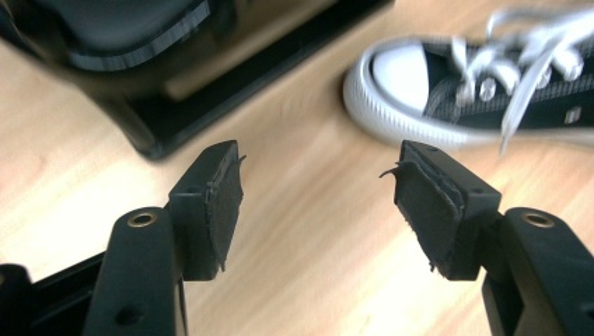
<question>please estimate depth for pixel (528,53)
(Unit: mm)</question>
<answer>194 millimeters</answer>
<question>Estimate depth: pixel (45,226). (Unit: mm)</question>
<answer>204 millimeters</answer>
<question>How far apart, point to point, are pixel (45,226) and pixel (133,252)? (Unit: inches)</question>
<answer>7.9 inches</answer>
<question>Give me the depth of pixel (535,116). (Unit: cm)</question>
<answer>20.3 centimeters</answer>
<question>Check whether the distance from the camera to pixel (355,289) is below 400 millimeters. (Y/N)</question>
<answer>Y</answer>
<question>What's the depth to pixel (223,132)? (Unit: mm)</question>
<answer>235 millimeters</answer>
